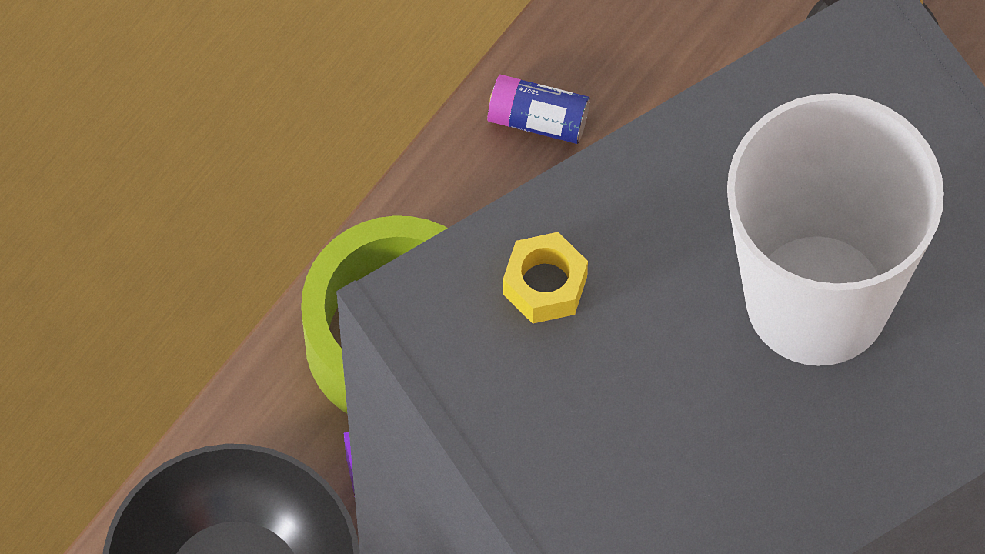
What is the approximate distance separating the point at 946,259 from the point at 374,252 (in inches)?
18.98

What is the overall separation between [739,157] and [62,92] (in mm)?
1545

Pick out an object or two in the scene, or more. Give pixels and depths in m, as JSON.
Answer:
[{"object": "battery", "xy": [538, 108], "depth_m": 2.357}]

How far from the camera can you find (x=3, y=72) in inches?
129.75

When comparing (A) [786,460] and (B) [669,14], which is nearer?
(A) [786,460]

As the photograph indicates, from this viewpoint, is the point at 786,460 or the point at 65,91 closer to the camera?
the point at 786,460

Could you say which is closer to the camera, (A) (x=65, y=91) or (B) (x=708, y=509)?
(B) (x=708, y=509)

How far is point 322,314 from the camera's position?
2.286m

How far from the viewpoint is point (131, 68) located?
329.7cm

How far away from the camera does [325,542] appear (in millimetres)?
2269

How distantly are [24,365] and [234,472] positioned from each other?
3.107 ft

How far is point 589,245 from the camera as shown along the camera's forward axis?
6.269ft

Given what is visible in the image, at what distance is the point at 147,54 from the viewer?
3.301m

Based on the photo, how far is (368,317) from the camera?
1897 millimetres

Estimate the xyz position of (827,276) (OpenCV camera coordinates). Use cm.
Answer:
(14.3, 0.0, 190.0)

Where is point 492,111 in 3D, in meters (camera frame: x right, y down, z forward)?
(0.000, -0.088, 2.363)

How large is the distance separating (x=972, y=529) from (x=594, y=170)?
8.96 inches

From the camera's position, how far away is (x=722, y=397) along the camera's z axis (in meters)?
1.882
